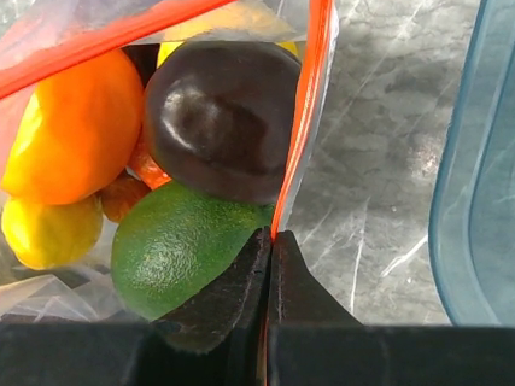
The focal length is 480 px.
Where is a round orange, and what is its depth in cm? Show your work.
Location: (81, 123)
Endpoints: (25, 109), (133, 145)
Apparent size = sqrt((133 - 25)^2 + (145 - 109)^2) = 114 px
True size ≈ 4.3 cm
Distance from the camera = focal length * true size / apparent size = 480 * 4.3 / 114 = 18.1 cm
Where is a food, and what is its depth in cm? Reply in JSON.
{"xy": [180, 238], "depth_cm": 16.7}
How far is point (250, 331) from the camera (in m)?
0.074
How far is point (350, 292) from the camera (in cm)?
29.7
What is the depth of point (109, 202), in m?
0.215
